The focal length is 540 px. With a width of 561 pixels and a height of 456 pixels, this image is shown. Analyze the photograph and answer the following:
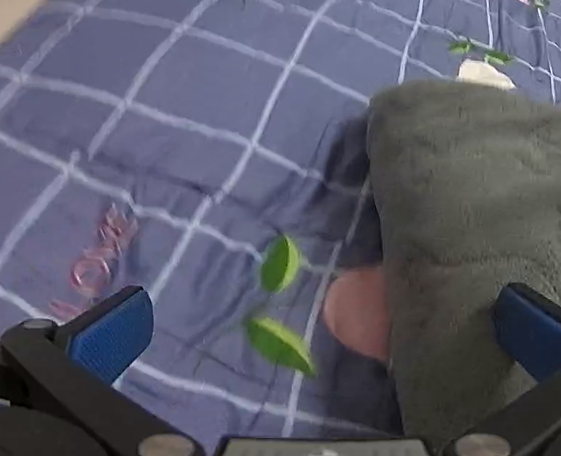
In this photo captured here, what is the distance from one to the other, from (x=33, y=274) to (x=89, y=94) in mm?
109

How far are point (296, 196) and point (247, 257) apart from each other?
0.147 ft

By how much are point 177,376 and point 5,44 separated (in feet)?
0.751

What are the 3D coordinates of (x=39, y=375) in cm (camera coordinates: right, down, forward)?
(-4.0, 2.5, 8.0)

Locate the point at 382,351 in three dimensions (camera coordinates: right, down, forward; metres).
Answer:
(0.042, 0.053, 0.223)

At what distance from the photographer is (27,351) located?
0.088 metres

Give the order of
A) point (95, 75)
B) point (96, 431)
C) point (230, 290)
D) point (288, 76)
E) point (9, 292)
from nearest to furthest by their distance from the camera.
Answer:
point (96, 431), point (9, 292), point (230, 290), point (95, 75), point (288, 76)

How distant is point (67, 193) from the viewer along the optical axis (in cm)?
22.6

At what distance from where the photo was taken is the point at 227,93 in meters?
0.283

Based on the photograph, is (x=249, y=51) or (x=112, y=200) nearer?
(x=112, y=200)

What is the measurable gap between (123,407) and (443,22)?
16.57 inches

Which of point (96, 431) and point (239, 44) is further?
point (239, 44)

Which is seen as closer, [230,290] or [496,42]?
[230,290]

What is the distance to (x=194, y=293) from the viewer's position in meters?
0.219

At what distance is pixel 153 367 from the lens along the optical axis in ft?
0.649

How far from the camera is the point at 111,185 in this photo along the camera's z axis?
235mm

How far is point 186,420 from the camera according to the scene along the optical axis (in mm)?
188

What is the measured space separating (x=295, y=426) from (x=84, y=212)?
4.87 inches

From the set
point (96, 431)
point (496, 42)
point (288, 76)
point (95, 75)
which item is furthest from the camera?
point (496, 42)

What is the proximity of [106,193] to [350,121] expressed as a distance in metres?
0.143

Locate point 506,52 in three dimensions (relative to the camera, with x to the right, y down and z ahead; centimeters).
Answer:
(19.1, -14.6, 41.1)

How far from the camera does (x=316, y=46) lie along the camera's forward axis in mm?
332

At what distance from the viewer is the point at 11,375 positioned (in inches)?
3.50
